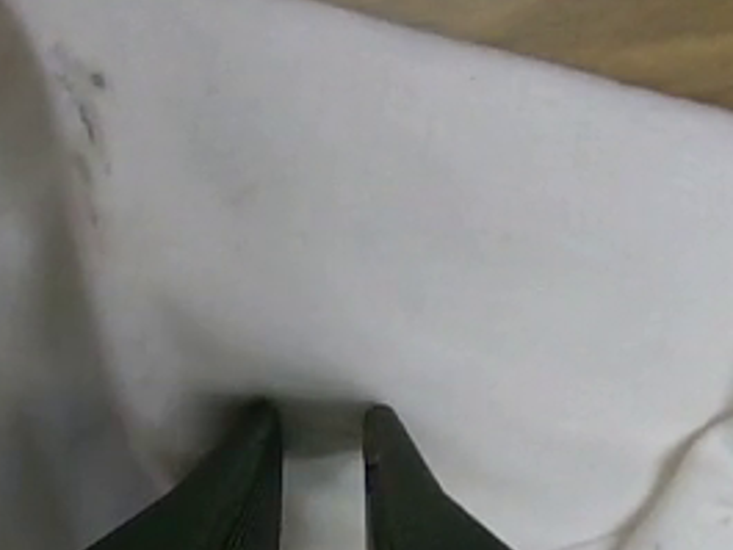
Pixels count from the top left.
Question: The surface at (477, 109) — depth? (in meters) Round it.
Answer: 0.15 meters

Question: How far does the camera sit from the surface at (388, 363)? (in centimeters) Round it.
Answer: 15 centimeters

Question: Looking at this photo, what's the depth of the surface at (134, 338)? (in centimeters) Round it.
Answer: 14 centimeters

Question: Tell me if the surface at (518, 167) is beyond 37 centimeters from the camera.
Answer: no

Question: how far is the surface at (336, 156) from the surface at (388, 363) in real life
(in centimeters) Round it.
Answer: 3 centimeters

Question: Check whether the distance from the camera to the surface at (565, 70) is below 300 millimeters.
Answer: yes

